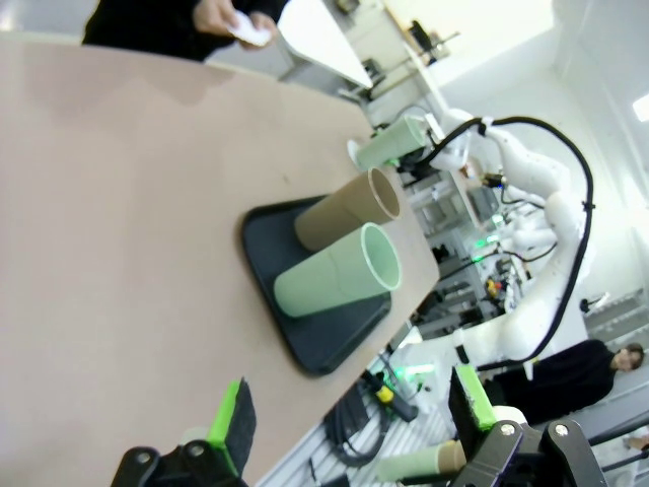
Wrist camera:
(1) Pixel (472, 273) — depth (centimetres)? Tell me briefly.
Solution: Along the camera's viewing axis, pixel (472, 273) is 213.9cm out.
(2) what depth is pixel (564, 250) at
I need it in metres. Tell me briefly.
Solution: The z-distance from the camera to pixel (564, 250) is 0.834m.
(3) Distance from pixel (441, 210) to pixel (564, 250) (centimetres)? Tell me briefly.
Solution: The actual distance between pixel (564, 250) and pixel (441, 210) is close to 186.7cm.
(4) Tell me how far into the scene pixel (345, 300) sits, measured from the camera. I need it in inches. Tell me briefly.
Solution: Pixel (345, 300) has a depth from the camera of 17.9in.
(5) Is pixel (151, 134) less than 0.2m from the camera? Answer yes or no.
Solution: No.
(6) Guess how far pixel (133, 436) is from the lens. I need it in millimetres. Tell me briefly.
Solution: The distance from the camera to pixel (133, 436) is 280mm.
